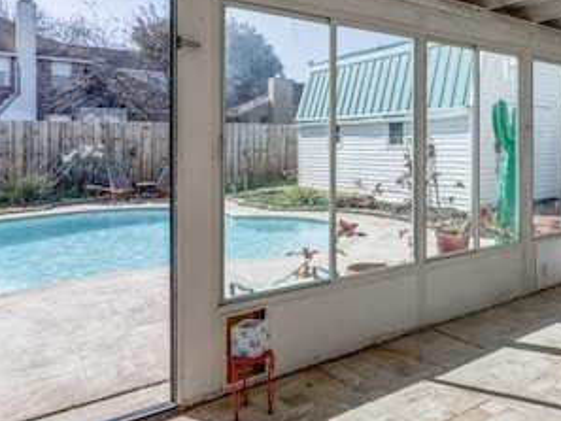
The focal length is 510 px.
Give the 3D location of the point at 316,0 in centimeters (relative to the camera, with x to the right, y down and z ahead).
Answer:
(24, -138, 326)

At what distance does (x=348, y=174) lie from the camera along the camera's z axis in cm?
361

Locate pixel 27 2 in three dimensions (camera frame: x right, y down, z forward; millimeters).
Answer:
(-2722, -2347, 6182)

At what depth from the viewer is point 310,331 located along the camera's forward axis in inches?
136

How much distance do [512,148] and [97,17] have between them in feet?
14.7

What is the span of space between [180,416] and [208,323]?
0.47m

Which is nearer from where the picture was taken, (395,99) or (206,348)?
(206,348)

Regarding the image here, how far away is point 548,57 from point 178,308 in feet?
13.1

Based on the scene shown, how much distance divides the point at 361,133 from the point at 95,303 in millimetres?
3057

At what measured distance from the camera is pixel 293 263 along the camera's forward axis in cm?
345

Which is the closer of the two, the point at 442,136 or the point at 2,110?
the point at 442,136

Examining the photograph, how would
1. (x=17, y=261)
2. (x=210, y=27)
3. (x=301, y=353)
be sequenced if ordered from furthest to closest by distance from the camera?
(x=17, y=261)
(x=301, y=353)
(x=210, y=27)

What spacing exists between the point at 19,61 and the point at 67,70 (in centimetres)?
66

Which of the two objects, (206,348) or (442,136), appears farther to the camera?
(442,136)

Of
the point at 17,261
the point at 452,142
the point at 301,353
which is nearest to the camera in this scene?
the point at 301,353

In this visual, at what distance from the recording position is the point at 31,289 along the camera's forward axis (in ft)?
19.3

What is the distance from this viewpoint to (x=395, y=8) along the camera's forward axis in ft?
11.8

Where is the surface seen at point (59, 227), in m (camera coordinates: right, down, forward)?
(-3.38, 0.19, 9.26)

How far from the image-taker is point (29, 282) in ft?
23.9

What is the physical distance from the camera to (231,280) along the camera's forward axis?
320 cm

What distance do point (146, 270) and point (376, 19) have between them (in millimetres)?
4130

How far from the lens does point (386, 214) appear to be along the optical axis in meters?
3.83

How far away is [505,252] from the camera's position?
4380mm
